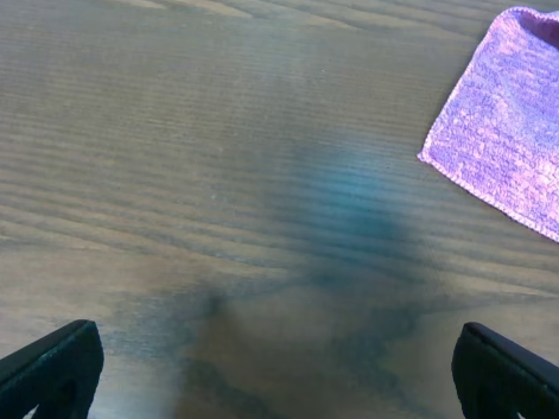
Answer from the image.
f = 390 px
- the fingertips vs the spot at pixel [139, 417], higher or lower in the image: higher
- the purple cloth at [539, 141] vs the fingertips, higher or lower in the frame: higher
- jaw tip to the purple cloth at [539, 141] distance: 0.218 metres
